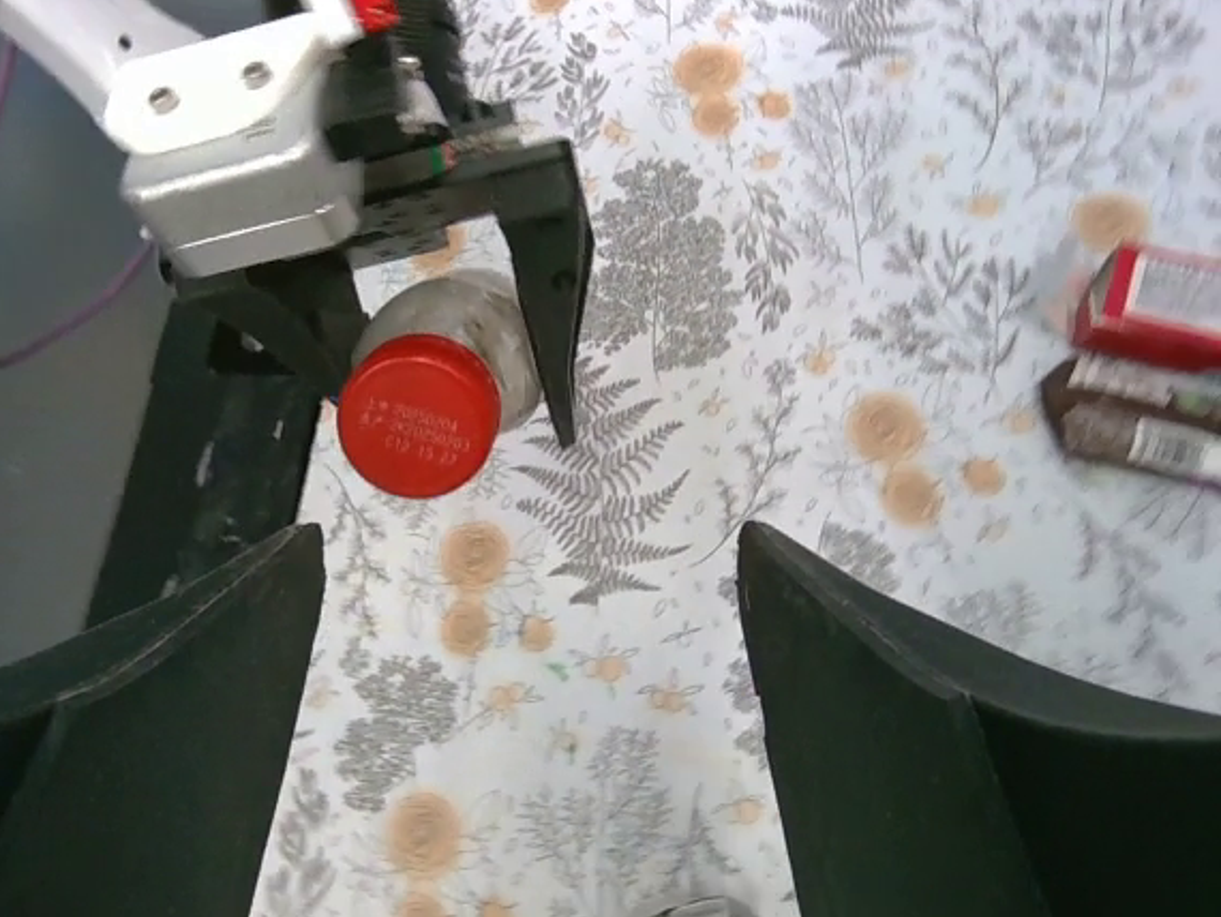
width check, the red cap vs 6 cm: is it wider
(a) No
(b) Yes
a
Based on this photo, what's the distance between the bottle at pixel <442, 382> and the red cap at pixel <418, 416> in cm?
1.1 cm
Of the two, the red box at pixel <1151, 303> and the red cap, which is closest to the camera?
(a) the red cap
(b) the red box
a
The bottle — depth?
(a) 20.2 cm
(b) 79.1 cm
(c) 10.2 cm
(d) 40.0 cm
a
